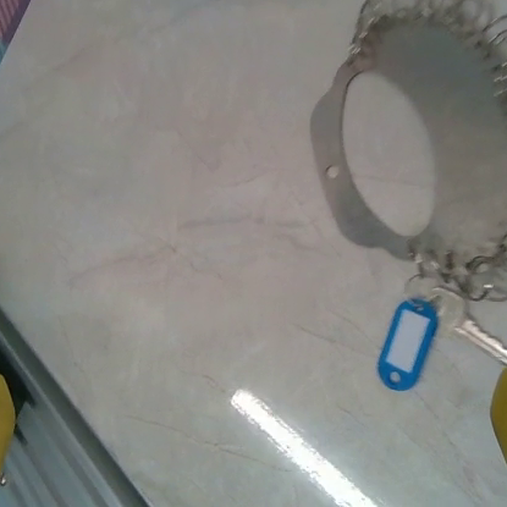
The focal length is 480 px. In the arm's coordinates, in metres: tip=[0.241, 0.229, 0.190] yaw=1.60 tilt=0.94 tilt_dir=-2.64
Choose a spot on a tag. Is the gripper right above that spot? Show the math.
Tag: pixel (407, 343)
Going straight down, the gripper lands at: (444, 386)
Offset right in the picture ~ -0.015 m
Offset up in the picture ~ 0.021 m
Picture right, in the arm's axes = (cos(yaw), sin(yaw)) = (cos(1.60), sin(1.60)) = (-0.029, 1.000)
Picture up, in the arm's axes = (-sin(yaw), cos(yaw)) = (-1.000, -0.029)
Move = offset right * picture right + offset up * picture up = -0.015 * (-0.029, 1.000) + 0.021 * (-1.000, -0.029) = (-0.021, -0.016) m
Goal = tip + move = (0.241, 0.229) + (-0.021, -0.016) = (0.220, 0.213) m
Distance to move = sqrt((-0.021)**2 + (-0.016)**2) = 0.026 m
Lined up (within 0.02 m)? 0.026 >= 0.02, so no
